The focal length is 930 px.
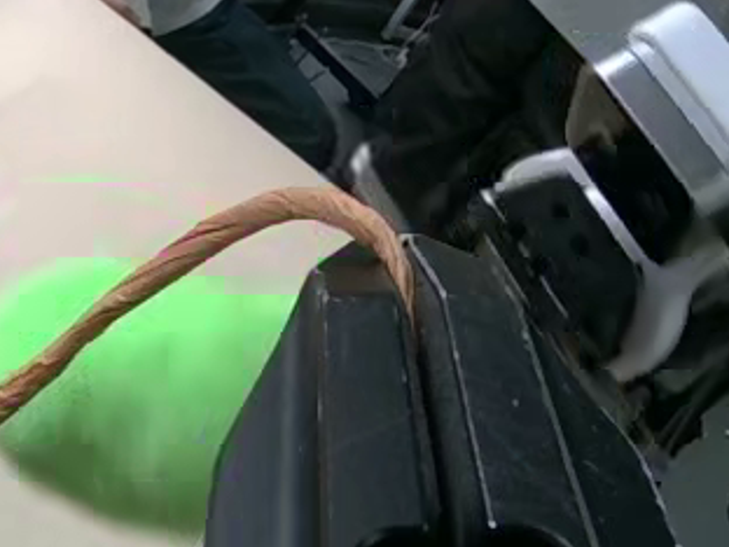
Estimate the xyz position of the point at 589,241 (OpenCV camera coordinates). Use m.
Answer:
(0.056, -0.008, 0.234)

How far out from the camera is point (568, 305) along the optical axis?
0.240 m

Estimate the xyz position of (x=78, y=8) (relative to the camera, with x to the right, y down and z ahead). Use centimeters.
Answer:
(-18.4, -17.1, 58.0)

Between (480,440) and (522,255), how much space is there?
0.183 meters

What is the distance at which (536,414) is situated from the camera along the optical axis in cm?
6.8

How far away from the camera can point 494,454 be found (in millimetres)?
64

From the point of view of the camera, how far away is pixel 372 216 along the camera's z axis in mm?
89

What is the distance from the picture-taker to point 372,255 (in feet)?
0.286

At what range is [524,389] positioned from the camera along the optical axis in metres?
0.070

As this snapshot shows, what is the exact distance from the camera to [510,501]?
0.062m

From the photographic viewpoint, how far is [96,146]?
48.5cm

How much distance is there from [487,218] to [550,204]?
18mm

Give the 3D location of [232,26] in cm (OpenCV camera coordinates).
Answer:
(-17.7, -33.2, 122.6)

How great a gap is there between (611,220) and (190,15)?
3.358ft

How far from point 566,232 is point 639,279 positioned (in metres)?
0.021

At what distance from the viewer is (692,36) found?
0.206 m

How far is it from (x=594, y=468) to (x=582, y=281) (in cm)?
17.6
